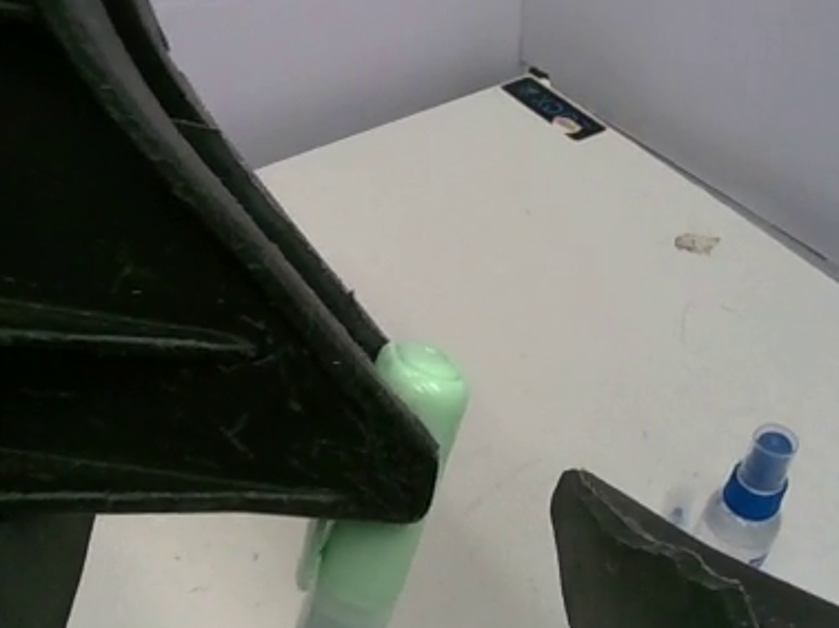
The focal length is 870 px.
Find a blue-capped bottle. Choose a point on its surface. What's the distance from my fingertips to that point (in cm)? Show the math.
Where the fingertips would meet: at (318, 491), depth ~ 14.9 cm
Blue-capped bottle: at (742, 515), depth ~ 36.4 cm
Ahead = object depth - fingertip depth = 36.4 - 14.9 = 21.5 cm
Right of the fingertips ~ 16.9 cm
Down from the fingertips ~ 3.4 cm
Total distance = sqrt(ahead**2 + right**2 + down**2) = sqrt(21.5**2 + 16.9**2 + 3.4**2) = 27.6 cm
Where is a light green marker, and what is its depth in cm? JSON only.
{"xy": [351, 575], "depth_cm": 14.2}
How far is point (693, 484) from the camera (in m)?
0.485
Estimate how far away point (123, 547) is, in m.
0.481
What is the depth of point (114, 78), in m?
0.100
